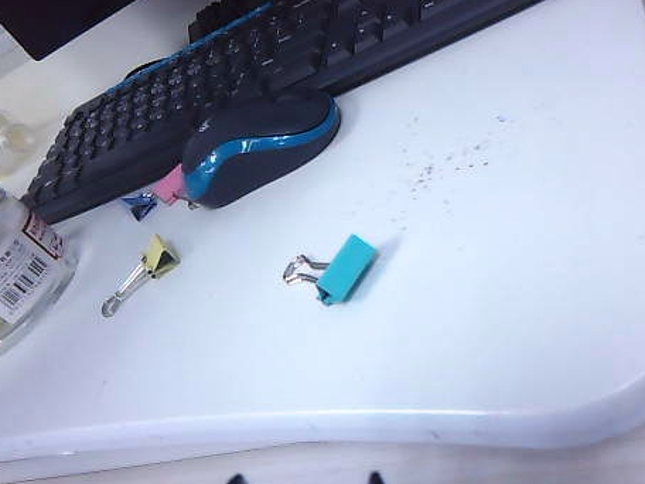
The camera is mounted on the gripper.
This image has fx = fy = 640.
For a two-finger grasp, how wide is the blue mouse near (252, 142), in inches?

1.8 inches

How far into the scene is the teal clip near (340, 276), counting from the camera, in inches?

9.5 inches

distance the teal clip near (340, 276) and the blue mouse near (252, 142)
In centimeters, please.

12.6 centimeters

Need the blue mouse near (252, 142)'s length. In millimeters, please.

92 millimeters

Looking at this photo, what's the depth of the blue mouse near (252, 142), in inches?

13.3 inches

